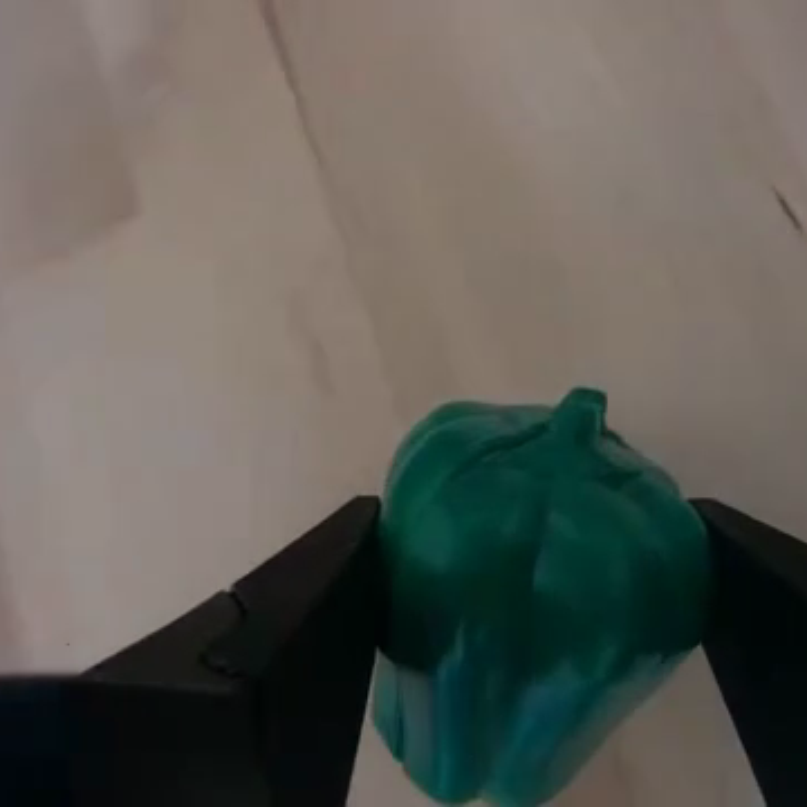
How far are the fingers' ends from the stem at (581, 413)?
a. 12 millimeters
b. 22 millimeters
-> b
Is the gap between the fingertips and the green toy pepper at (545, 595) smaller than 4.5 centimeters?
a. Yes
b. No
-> a
